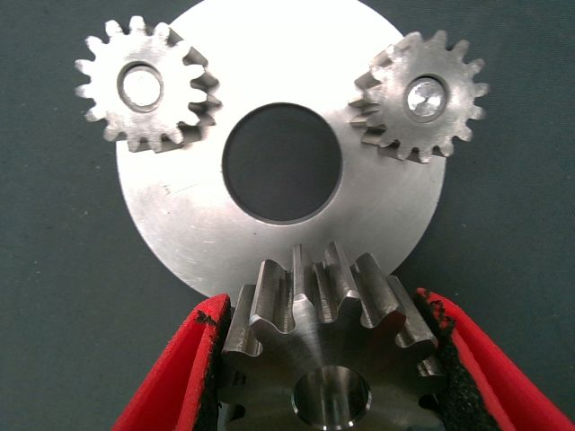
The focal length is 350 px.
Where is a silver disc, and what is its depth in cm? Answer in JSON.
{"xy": [300, 53], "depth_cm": 13.2}
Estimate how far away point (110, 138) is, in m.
0.114
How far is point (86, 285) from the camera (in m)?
0.160
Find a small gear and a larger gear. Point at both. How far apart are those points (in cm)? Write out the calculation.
Small gear: pixel (420, 90), depth ≈ 11.4 cm
Larger gear: pixel (330, 345), depth ≈ 7.1 cm
Gap in the image plane ≈ 7.6 cm
Depth gap = 11.4 - 7.1 = 4.3 cm
Straight-line distance = √(gap in the image plane² + depth gap²) = √(7.6² + 4.3²) = 8.7 cm
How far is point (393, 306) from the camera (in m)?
0.070
